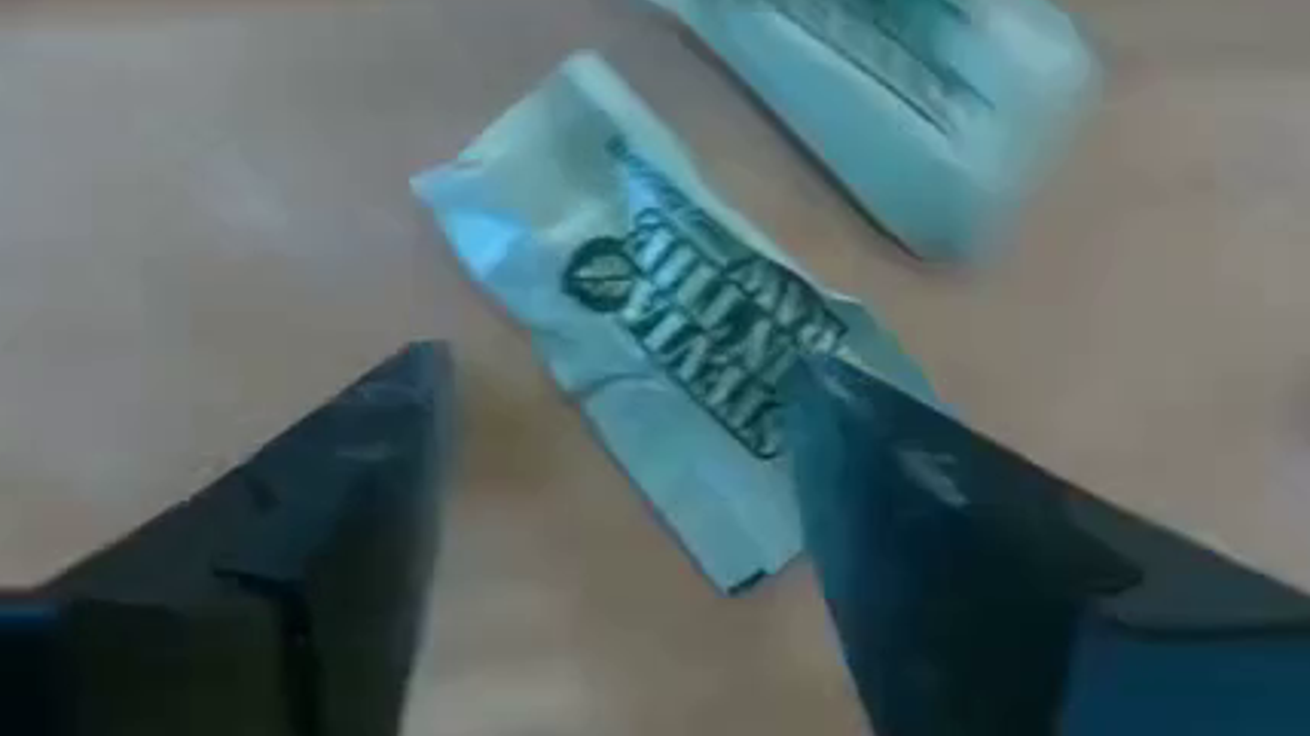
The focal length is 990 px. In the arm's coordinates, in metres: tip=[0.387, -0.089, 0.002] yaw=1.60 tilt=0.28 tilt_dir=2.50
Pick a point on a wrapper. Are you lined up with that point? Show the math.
Wrapper: pixel (709, 319)
Going straight down, the gripper lands at: (630, 401)
Gap right in the image ≈ 0.007 m
Gap up in the image ≈ 0.010 m
Image right, in the arm's axes = (cos(yaw), sin(yaw)) = (cos(1.60), sin(1.60)) = (-0.029, 1.000)
Image up, in the arm's axes = (-sin(yaw), cos(yaw)) = (-1.000, -0.029)
Move = gap right * image right + gap up * image up = 0.007 * (-0.029, 1.000) + 0.010 * (-1.000, -0.029) = (-0.010, 0.007) m
Target = tip + move = (0.387, -0.089) + (-0.010, 0.007) = (0.377, -0.082) m
Distance to move = sqrt((-0.010)^2 + 0.007^2) = 0.012 m
Lined up (within 0.02 m)? 0.012 < 0.02, so yes
